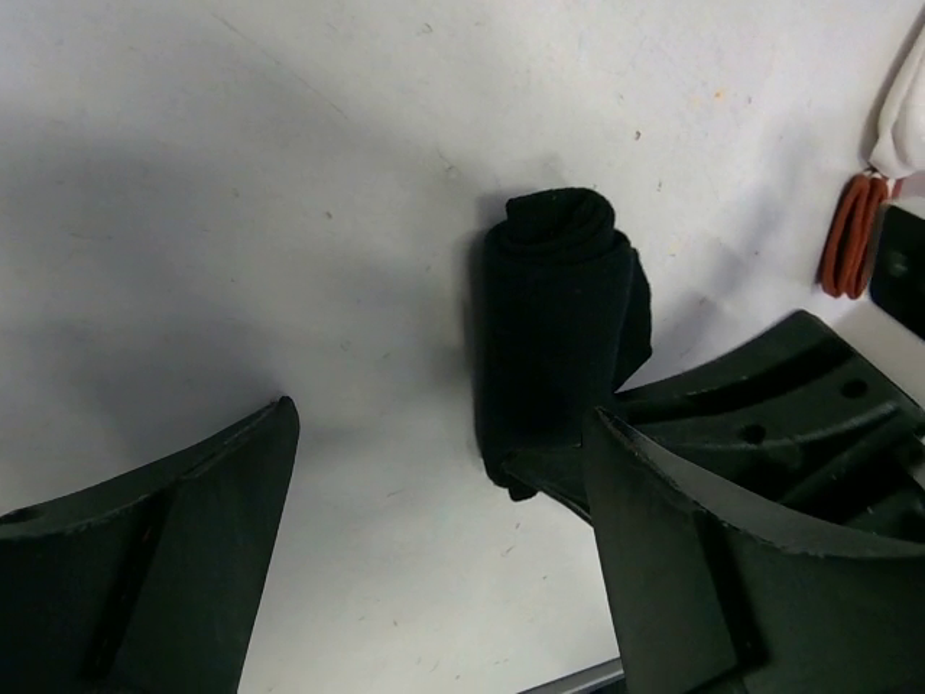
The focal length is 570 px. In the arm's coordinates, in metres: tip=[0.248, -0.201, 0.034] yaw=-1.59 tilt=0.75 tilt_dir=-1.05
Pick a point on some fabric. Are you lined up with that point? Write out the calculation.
Fabric: at (567, 326)
Going straight down, the gripper lands at: (385, 375)
Error right in the image ≈ 0.045 m
Error up in the image ≈ 0.014 m
Image right, in the arm's axes = (cos(yaw), sin(yaw)) = (cos(-1.59), sin(-1.59)) = (-0.019, -1.000)
Image up, in the arm's axes = (-sin(yaw), cos(yaw)) = (1.000, -0.019)
Move = error right × image right + error up × image up = 0.045 × (-0.019, -1.000) + 0.014 × (1.000, -0.019) = (0.013, -0.045) m
Goal = tip + move = (0.248, -0.201) + (0.013, -0.045) = (0.261, -0.246) m
Distance to move = √(0.013² + (-0.045)²) = 0.047 m
Lined up (within 0.02 m)? 0.047 ≥ 0.02, so no
